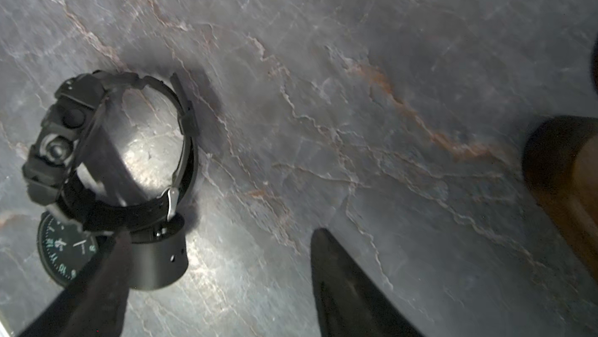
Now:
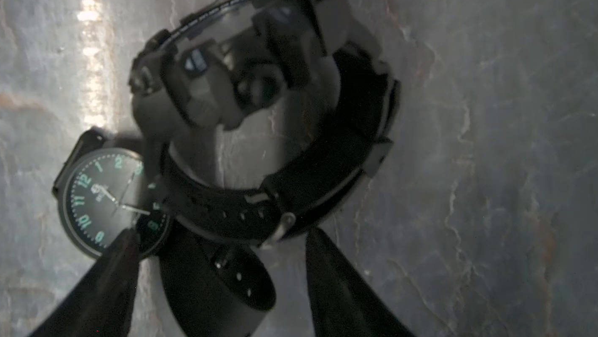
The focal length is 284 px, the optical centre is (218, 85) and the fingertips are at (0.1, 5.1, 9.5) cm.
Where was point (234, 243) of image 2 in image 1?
[159, 220]
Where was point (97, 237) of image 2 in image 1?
[72, 274]
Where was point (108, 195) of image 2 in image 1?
[63, 243]
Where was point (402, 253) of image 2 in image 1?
[280, 154]
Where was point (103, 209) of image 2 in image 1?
[66, 254]
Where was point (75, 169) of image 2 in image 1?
[42, 239]
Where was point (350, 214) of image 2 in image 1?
[227, 154]
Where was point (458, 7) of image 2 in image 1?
out of view
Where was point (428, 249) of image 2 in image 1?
[296, 140]
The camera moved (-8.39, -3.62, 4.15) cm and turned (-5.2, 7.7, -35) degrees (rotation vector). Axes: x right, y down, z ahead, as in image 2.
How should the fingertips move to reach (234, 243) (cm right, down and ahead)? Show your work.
Same point in image 1: (159, 220)
Lens distortion: small
With the camera's turn undone = (159, 220) rotated by (5.2, -7.7, 35) degrees = (61, 127)
Shift in x = 61 - 234 = -173 px
Pixels from centre = 61 - 218 = -157 px
Depth = (focal length × move right - pixels from centre × move ahead) / shift = (284 × (-8.39) - (-157) × 4.15) / (-173) = (-2382.76 - (-651.55)) / (-173) = -1731.21 / (-173) = 10.0 cm
Right of the camera ≈ 0.6 cm
Down from the camera ≈ 5.2 cm
Offset = (right, down, depth) - fingertips = (0.6, 5.2, 10.0) - (0.1, 5.1, 9.5) = (0.5, 0.1, 0.5) cm
Between the fingers? yes
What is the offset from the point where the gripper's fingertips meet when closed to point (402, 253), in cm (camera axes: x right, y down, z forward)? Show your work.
Same point in image 1: (280, 154)
Lens distortion: small
With the camera's turn undone = (280, 154) rotated by (5.2, -7.7, 35) degrees = (201, 139)
Shift in x = 201 - 402 = -201 px
Pixels from centre = 201 - 218 = -17 px
Depth = (focal length × move right - pixels from centre × move ahead) / shift = (284 × (-8.39) - (-17) × 4.15) / (-201) = (-2382.76 - (-70.55)) / (-201) = -2312.21 / (-201) = 11.5 cm
Right of the camera ≈ 7.5 cm
Down from the camera ≈ 6.3 cm
Offset = (right, down, depth) - fingertips = (7.5, 6.3, 11.5) - (0.1, 5.1, 9.5) = (7.4, 1.2, 2.0) cm
Between the fingers? no
